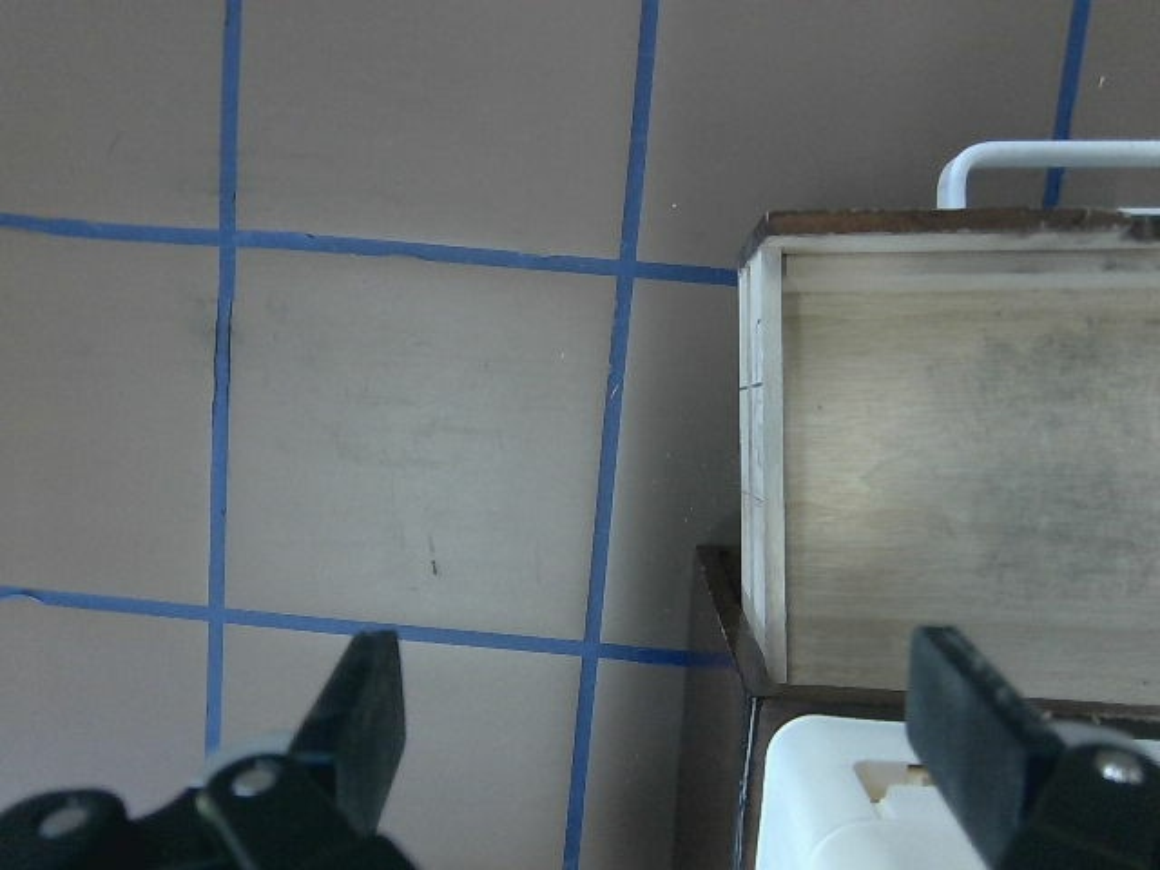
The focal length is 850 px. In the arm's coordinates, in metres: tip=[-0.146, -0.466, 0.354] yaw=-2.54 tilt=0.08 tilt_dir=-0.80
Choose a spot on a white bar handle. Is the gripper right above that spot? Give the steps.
White bar handle: pixel (1106, 153)
Where the gripper would land: (635, 424)
Error right in the picture: about 0.196 m
Error up in the picture: about 0.129 m
Picture right, in the arm's axes = (cos(yaw), sin(yaw)) = (cos(-2.54), sin(-2.54)) = (-0.824, -0.566)
Picture up, in the arm's axes = (-sin(yaw), cos(yaw)) = (0.566, -0.824)
Move = error right * picture right + error up * picture up = 0.196 * (-0.824, -0.566) + 0.129 * (0.566, -0.824) = (-0.088, -0.217) m
New position = tip + move = (-0.146, -0.466) + (-0.088, -0.217) = (-0.234, -0.683) m
Distance to move = sqrt((-0.088)^2 + (-0.217)^2) = 0.234 m
Lined up (within 0.02 m)? 0.234 >= 0.02, so no
